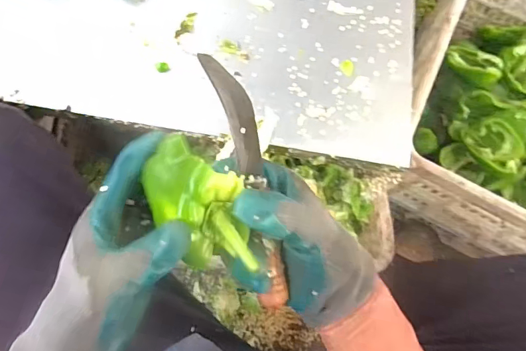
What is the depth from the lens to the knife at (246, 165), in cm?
34.6
